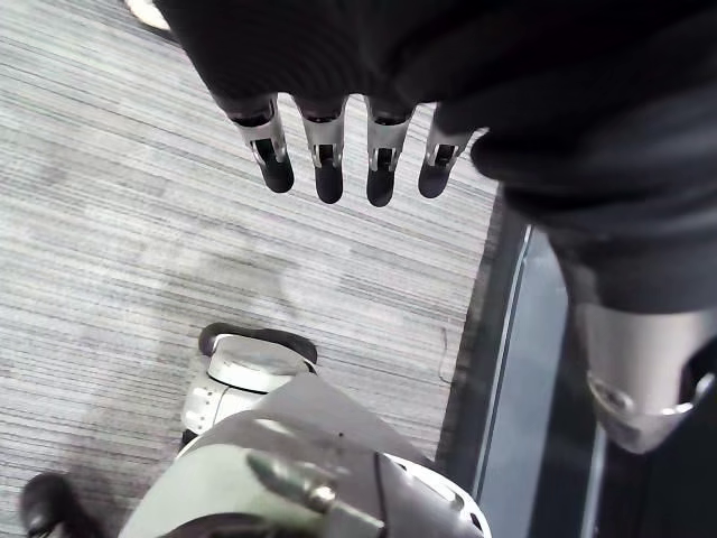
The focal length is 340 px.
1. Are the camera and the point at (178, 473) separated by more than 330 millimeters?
no
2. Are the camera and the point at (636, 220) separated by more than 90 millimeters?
no
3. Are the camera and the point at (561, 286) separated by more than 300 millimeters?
yes
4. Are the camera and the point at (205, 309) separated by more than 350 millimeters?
yes
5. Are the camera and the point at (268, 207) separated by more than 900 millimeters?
no
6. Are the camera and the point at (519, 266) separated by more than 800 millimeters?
no
